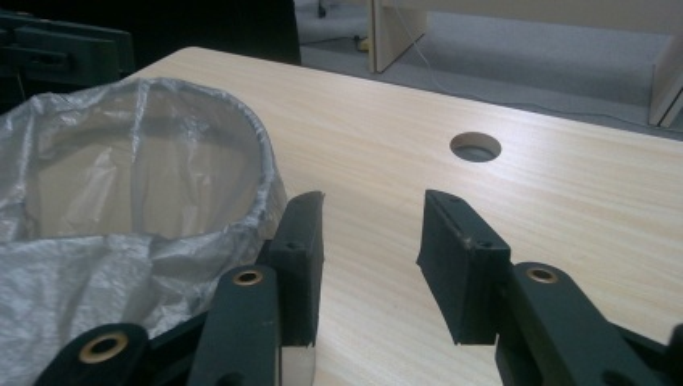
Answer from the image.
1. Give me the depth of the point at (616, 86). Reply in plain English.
About 153.3 cm from the camera.
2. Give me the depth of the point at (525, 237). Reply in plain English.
About 27.4 cm from the camera.
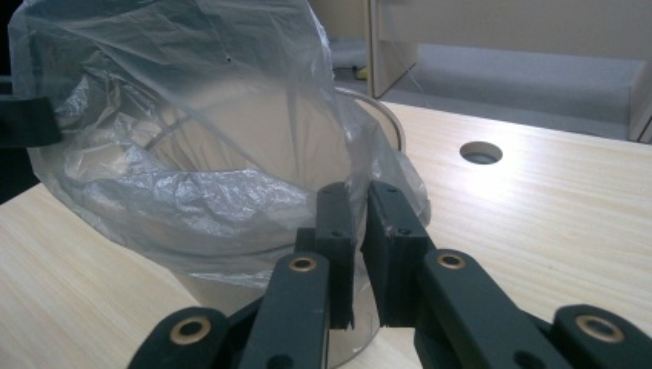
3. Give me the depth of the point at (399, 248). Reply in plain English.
About 7.8 cm from the camera.
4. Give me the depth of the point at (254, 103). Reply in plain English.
About 16.0 cm from the camera.
